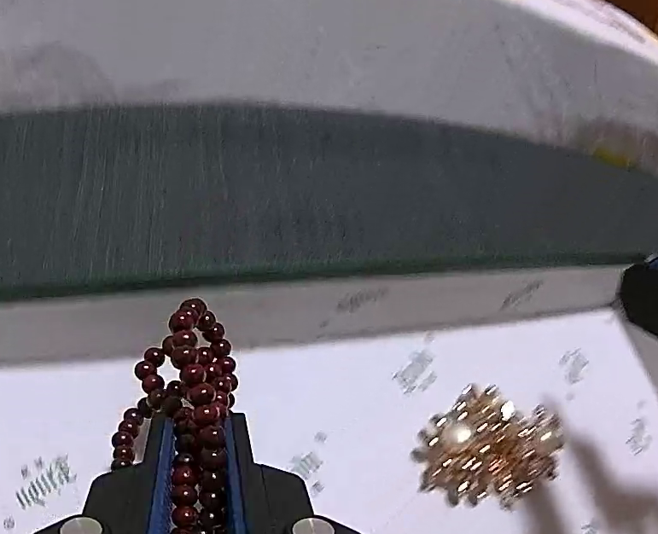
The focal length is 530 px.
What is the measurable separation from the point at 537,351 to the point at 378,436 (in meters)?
0.08

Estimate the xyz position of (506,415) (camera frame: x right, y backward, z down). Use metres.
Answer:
(0.060, -0.163, 0.047)

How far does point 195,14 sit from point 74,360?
0.725 feet

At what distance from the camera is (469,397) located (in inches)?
6.65

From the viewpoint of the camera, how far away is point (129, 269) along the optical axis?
198 mm

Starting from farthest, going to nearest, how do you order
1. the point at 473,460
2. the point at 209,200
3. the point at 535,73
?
1. the point at 535,73
2. the point at 209,200
3. the point at 473,460

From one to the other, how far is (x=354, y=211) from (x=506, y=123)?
18.2 centimetres

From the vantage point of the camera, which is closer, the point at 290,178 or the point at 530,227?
the point at 290,178

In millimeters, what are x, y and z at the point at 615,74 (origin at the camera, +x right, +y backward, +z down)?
(243, -365, -155)

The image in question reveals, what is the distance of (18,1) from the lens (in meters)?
0.24

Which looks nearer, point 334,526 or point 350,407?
point 334,526

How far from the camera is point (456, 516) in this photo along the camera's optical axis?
145mm

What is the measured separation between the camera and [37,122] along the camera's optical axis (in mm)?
252

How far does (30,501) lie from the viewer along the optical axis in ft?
0.37

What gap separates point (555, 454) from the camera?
0.552ft

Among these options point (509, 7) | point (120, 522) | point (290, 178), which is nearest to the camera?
point (120, 522)

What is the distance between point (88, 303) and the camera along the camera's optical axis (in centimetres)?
13.3

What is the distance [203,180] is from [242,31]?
4.32 inches

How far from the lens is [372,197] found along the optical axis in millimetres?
263

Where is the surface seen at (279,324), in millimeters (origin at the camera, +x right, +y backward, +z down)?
(-15, -162, 18)

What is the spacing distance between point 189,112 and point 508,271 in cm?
19.5

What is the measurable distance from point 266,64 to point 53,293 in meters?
0.22
